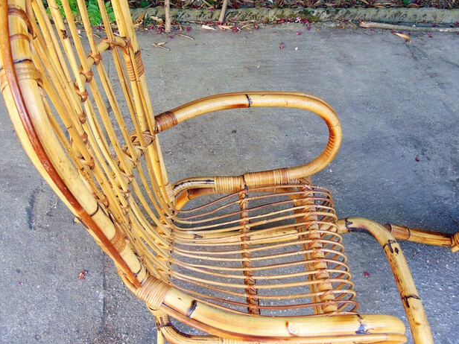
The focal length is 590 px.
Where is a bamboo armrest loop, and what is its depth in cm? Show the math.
Location: (263, 103)
Edges: (156, 116), (339, 144)
Span in the image = √((339 - 156)² + (144 - 116)²) = 185 px
True span ≈ 41.5 cm
Distance = focal length × true span / span in the image = 590 × 41.5 / 185 = 132.4 cm
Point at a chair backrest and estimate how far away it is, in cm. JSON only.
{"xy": [82, 86], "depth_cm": 105.5}
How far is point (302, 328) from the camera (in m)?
1.03
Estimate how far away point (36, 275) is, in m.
1.61
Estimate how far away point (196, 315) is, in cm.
100.8
